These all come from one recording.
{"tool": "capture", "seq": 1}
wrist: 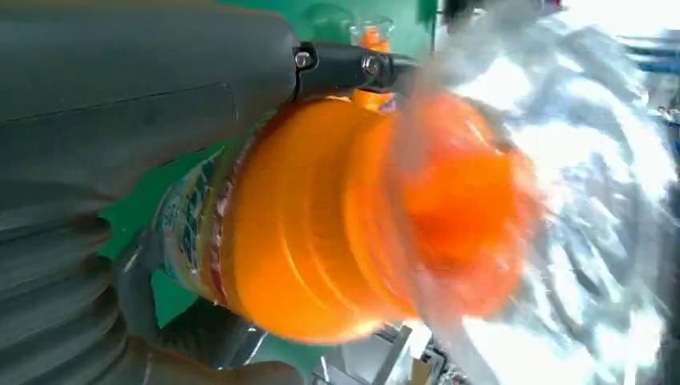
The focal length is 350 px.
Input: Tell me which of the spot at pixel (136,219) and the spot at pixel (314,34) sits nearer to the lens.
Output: spot at pixel (136,219)
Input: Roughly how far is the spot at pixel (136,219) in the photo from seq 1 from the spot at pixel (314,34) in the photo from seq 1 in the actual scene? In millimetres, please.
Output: 285
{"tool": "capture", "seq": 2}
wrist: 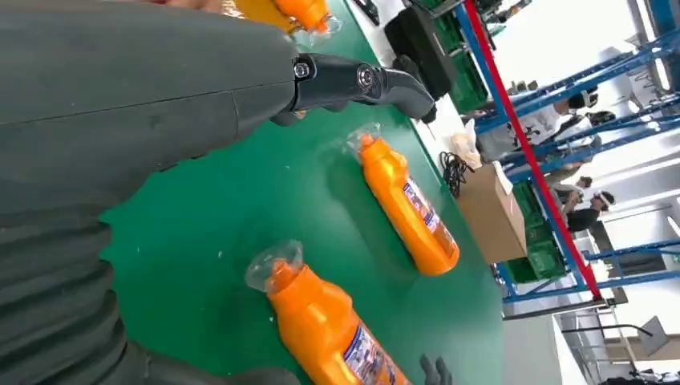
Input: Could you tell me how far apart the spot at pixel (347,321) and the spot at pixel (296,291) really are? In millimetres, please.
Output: 61
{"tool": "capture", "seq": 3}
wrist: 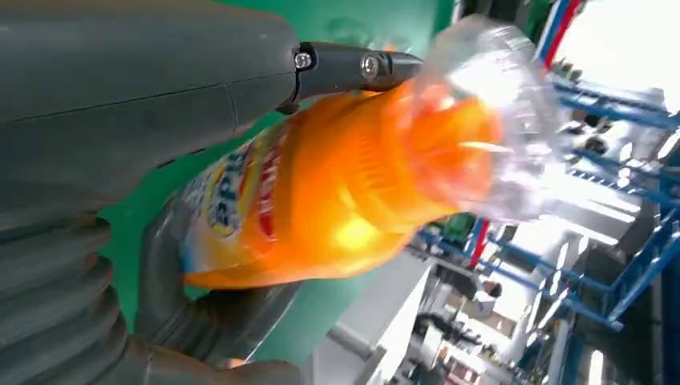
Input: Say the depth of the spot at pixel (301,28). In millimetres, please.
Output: 380
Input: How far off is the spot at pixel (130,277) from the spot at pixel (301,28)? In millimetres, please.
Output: 303
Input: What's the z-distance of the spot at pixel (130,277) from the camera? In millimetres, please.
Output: 303
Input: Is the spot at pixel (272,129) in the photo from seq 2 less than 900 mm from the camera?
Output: Yes.
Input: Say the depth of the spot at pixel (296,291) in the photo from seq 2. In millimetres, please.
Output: 311
